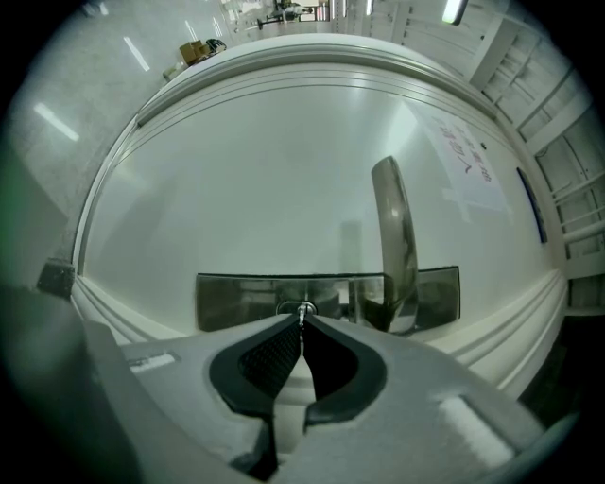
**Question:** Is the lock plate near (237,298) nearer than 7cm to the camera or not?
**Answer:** no

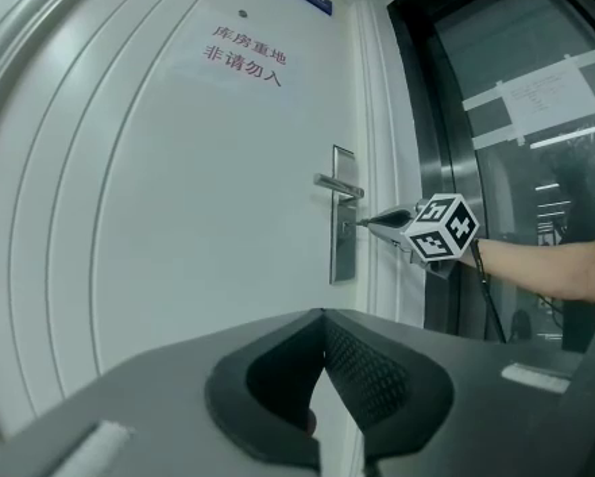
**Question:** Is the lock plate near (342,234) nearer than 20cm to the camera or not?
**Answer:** no

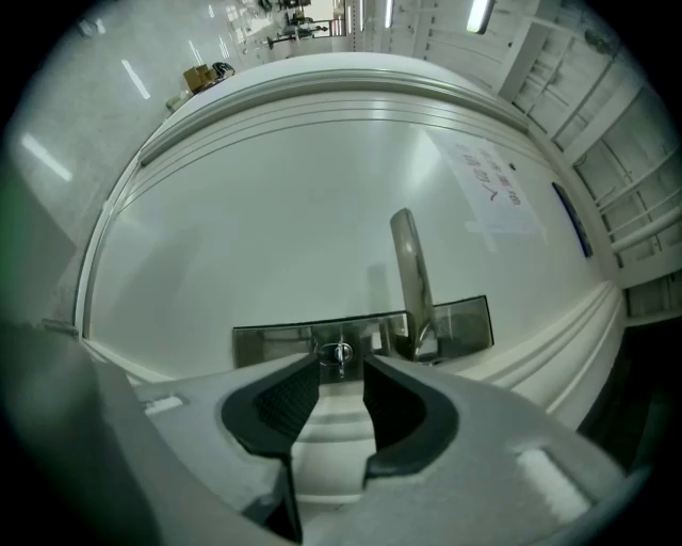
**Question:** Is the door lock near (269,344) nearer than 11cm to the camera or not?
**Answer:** no

